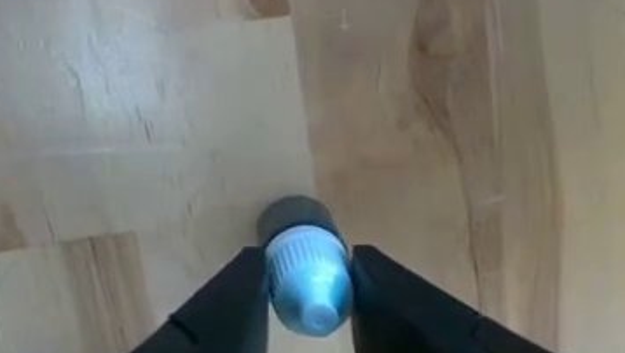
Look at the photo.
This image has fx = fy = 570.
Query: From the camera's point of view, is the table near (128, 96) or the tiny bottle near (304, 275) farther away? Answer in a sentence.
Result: It's the table.
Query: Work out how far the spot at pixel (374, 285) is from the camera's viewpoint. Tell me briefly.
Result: 3.5 inches, roughly.
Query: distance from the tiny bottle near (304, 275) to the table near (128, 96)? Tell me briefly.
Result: 2.4 inches or so.
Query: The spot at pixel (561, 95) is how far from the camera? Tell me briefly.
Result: About 5.4 inches from the camera.
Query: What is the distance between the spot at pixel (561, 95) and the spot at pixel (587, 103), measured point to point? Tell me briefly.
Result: roughly 0.3 inches
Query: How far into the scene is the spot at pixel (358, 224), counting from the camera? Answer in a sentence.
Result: I'd say 5.4 inches.
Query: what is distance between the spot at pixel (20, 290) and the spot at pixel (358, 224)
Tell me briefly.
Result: Around 3.3 inches.
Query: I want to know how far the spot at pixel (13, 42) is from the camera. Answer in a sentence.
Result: The depth is 4.8 inches.
